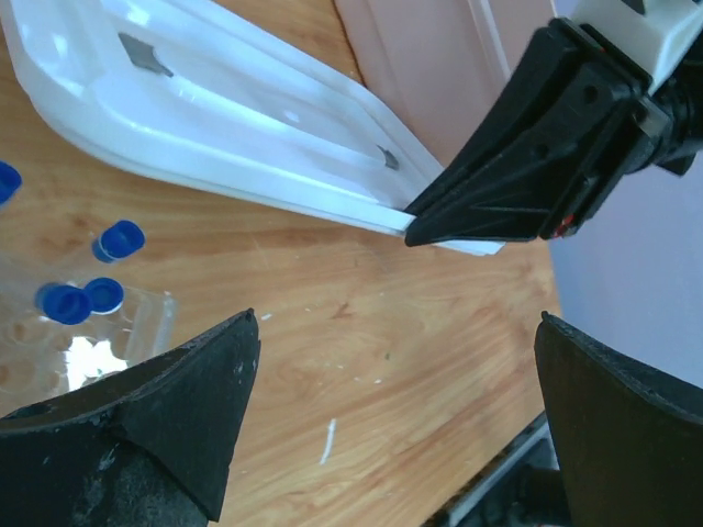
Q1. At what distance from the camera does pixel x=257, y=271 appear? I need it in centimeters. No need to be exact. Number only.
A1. 34

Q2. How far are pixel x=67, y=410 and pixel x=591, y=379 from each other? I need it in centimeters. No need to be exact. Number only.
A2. 10

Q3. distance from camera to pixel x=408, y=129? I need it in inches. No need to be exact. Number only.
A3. 17

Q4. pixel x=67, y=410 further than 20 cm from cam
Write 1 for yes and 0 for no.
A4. 0

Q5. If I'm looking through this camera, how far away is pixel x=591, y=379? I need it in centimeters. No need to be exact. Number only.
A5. 10

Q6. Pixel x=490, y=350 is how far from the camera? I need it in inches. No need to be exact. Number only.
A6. 22

